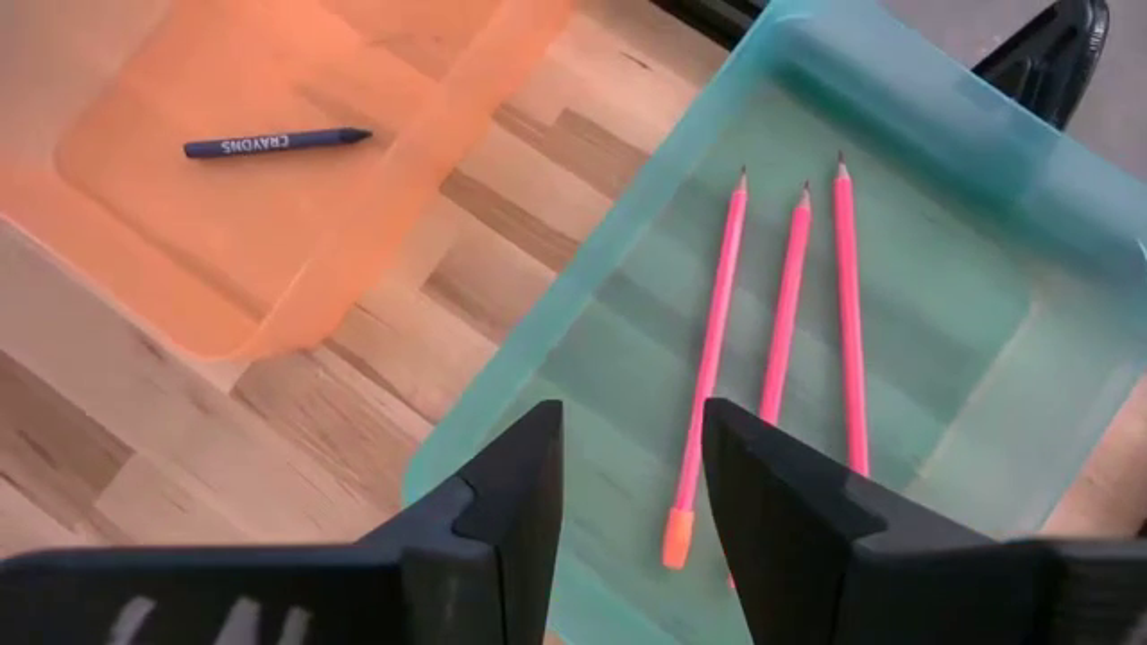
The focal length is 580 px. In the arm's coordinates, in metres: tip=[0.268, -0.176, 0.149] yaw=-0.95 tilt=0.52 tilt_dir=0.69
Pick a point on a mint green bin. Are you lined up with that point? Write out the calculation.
Mint green bin: pixel (1000, 221)
Spot straight below the gripper: (622, 417)
Offset right in the picture ≈ 0.180 m
Offset up in the picture ≈ 0.092 m
Picture right, in the arm's axes = (cos(yaw), sin(yaw)) = (cos(-0.95), sin(-0.95)) = (0.582, -0.813)
Picture up, in the arm's axes = (-sin(yaw), cos(yaw)) = (0.813, 0.582)
Move = offset right * picture right + offset up * picture up = 0.180 * (0.582, -0.813) + 0.092 * (0.813, 0.582) = (0.180, -0.093) m
New position = tip + move = (0.268, -0.176) + (0.180, -0.093) = (0.448, -0.269) m
Distance to move = sqrt(0.180^2 + (-0.093)^2) = 0.203 m
Lined up (within 0.02 m)? 0.203 >= 0.02, so no
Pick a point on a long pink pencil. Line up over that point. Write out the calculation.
Long pink pencil: pixel (678, 529)
Spot straight below the gripper: (622, 417)
Offset right in the picture ≈ 0.025 m
Offset up in the picture ≈ -0.048 m
Picture right, in the arm's axes = (cos(yaw), sin(yaw)) = (cos(-0.95), sin(-0.95)) = (0.582, -0.813)
Picture up, in the arm's axes = (-sin(yaw), cos(yaw)) = (0.813, 0.582)
Move = offset right * picture right + offset up * picture up = 0.025 * (0.582, -0.813) + (-0.048) * (0.813, 0.582) = (-0.024, -0.048) m
New position = tip + move = (0.268, -0.176) + (-0.024, -0.048) = (0.244, -0.224) m
Distance to move = sqrt((-0.024)^2 + (-0.048)^2) = 0.054 m
Already lined up (within 0.02 m)? 0.054 >= 0.02, so no
